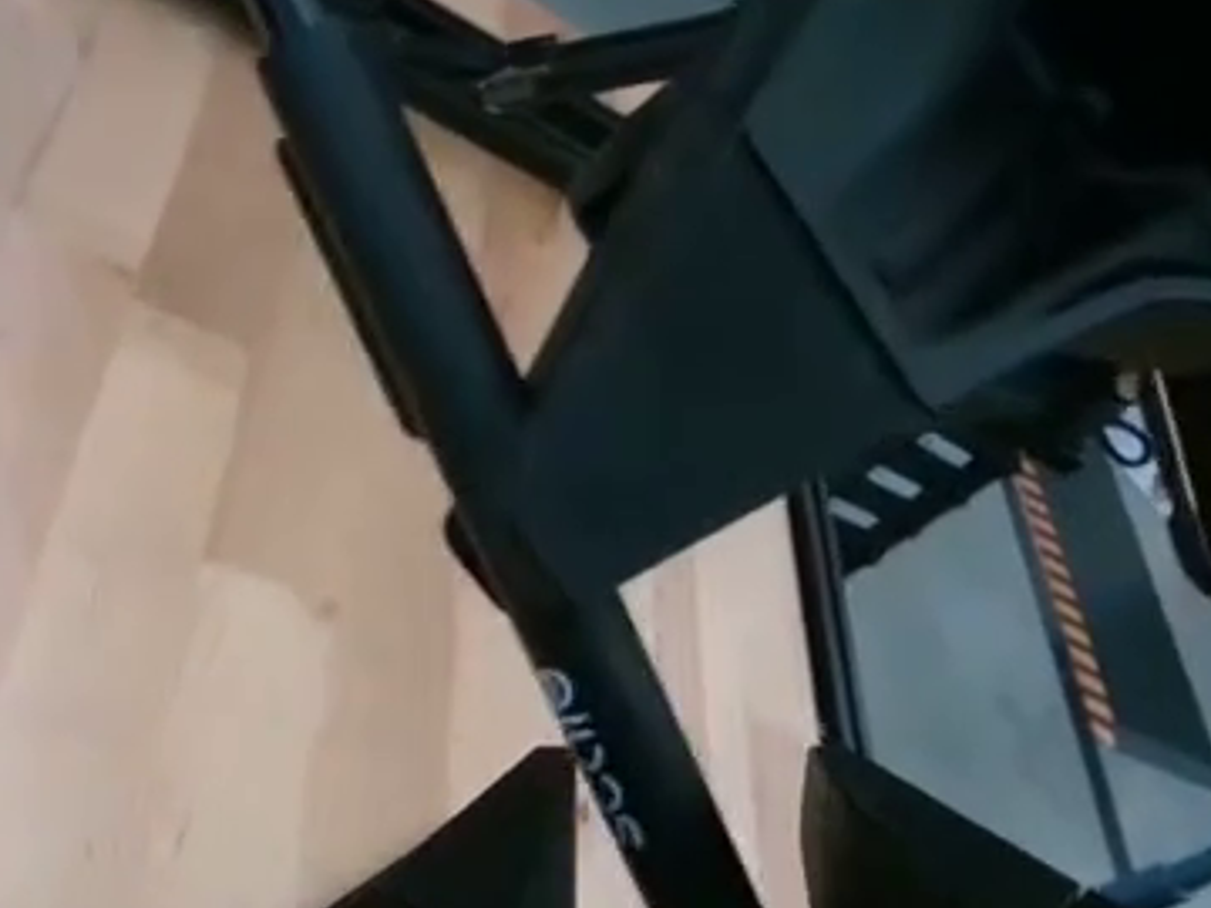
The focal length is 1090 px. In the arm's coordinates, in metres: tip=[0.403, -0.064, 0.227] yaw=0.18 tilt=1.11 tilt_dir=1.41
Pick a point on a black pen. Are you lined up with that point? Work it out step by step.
Black pen: pixel (630, 818)
Going straight down, the gripper lands at: (672, 783)
Gap right in the image ≈ -0.004 m
Gap up in the image ≈ -0.003 m
Image right, in the arm's axes = (cos(yaw), sin(yaw)) = (cos(0.18), sin(0.18)) = (0.984, 0.179)
Image up, in the arm's axes = (-sin(yaw), cos(yaw)) = (-0.179, 0.984)
Move = gap right * image right + gap up * image up = -0.004 * (0.984, 0.179) + (-0.003) * (-0.179, 0.984) = (-0.003, -0.004) m
New position = tip + move = (0.403, -0.064) + (-0.003, -0.004) = (0.400, -0.068) m
Distance to move = sqrt((-0.003)^2 + (-0.004)^2) = 0.005 m
Lined up (within 0.02 m)? 0.005 < 0.02, so yes
